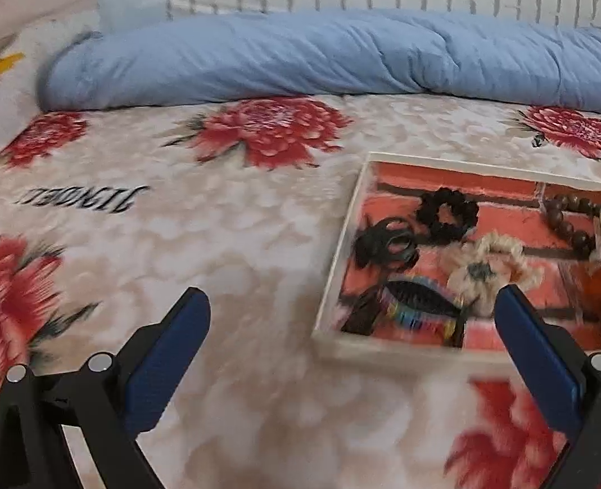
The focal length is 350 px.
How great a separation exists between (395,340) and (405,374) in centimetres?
2.7

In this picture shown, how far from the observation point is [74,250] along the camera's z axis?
1.072 ft

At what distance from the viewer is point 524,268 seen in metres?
0.233

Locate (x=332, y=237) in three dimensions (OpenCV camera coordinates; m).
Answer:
(0.029, -0.007, 0.319)

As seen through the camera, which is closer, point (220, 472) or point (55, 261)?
point (220, 472)

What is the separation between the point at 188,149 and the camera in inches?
19.39

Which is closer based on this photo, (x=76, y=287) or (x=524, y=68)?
(x=76, y=287)

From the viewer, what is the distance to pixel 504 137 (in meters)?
0.453

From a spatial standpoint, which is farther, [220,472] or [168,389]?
[220,472]

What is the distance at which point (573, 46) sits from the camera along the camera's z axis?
1.674 feet

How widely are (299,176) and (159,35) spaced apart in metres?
0.550

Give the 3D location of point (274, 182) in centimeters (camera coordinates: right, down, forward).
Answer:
(-3.1, -7.1, 39.9)

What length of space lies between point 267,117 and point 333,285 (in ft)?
1.271

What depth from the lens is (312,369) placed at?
0.732 ft

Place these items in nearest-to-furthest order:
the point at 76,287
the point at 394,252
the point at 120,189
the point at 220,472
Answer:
1. the point at 220,472
2. the point at 394,252
3. the point at 76,287
4. the point at 120,189

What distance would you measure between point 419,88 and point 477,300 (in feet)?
1.676

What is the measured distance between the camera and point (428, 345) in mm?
225

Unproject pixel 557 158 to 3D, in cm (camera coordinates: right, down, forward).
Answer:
(36.4, -11.2, 38.5)

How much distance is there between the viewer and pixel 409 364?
0.203 meters

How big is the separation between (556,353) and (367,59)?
62.0 centimetres

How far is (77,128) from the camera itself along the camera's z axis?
652 mm

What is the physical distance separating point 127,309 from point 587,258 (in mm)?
428

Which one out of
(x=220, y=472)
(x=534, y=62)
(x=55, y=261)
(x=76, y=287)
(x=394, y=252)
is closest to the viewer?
(x=220, y=472)
